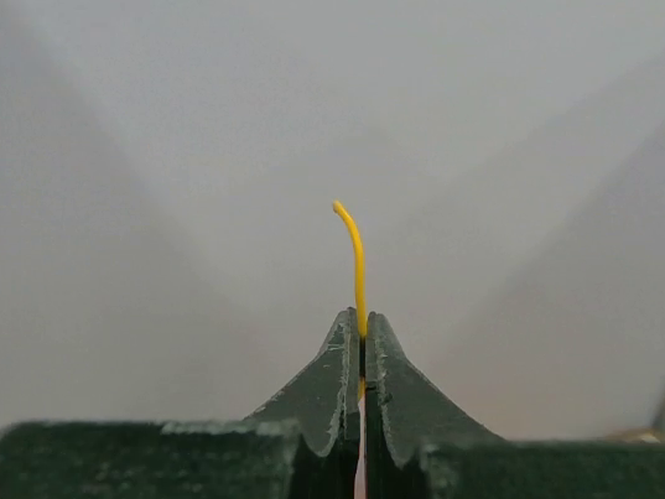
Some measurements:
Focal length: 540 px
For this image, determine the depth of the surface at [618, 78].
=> 65.2 centimetres.
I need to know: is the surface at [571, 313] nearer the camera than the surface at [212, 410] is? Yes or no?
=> No.
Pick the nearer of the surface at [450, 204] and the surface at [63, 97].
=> The surface at [63, 97].
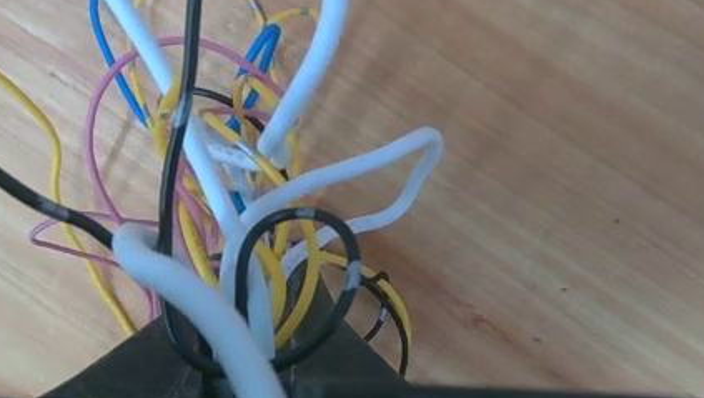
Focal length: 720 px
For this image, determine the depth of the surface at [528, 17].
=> 15.7 centimetres.
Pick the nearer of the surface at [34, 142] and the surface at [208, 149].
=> The surface at [208, 149].
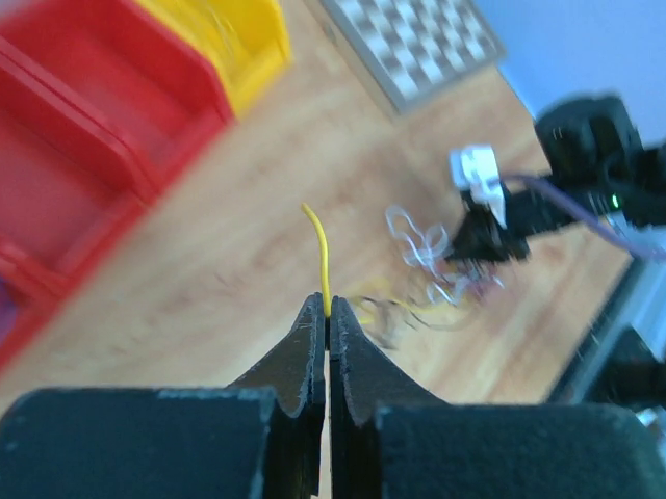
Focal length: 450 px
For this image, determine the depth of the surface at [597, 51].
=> 70.8 centimetres.
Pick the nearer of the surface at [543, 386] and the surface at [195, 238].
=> The surface at [195, 238].
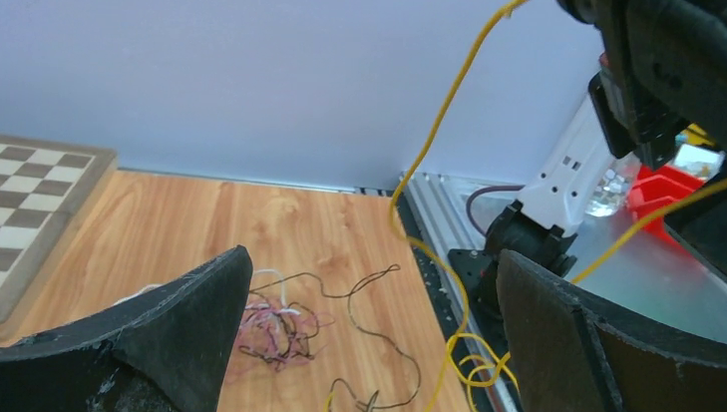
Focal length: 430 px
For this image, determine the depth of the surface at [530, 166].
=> 81.5 centimetres.
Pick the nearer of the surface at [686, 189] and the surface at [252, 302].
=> The surface at [252, 302].
